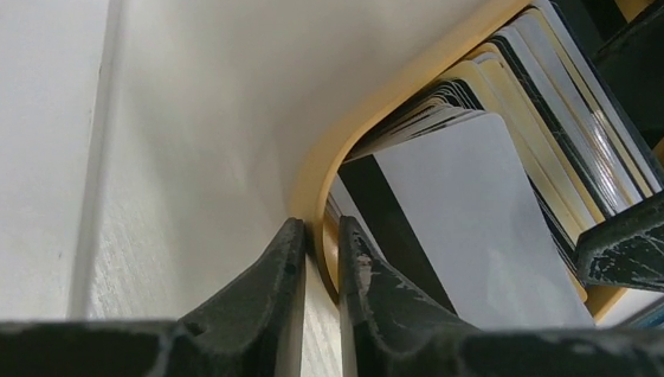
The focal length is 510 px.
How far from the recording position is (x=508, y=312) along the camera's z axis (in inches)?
6.12

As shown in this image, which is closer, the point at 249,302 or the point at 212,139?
the point at 249,302

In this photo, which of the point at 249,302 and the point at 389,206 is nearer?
the point at 249,302

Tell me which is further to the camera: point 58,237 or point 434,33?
point 434,33

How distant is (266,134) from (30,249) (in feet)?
0.26

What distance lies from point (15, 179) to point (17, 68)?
0.03 metres

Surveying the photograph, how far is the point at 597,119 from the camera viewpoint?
0.16 meters

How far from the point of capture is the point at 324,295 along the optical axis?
185 millimetres

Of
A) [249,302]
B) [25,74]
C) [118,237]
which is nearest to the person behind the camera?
[249,302]

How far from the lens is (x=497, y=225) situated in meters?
0.15

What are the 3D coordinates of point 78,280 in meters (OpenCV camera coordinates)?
(-0.075, 0.027, 0.151)

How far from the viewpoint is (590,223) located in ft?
0.54

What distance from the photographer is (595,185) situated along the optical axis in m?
0.17

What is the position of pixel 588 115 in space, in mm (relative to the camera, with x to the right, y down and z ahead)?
(82, -23, 163)

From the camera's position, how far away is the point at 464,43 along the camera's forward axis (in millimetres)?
153

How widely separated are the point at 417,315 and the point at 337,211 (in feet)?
0.23

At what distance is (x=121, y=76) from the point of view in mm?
161

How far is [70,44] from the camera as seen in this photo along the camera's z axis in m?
0.14

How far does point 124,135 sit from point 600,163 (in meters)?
0.15

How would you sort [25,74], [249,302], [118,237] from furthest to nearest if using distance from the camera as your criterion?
1. [118,237]
2. [25,74]
3. [249,302]

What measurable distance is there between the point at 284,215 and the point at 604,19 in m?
0.15

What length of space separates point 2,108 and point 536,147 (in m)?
0.15

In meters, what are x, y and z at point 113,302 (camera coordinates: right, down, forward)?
(-0.071, 0.037, 0.165)
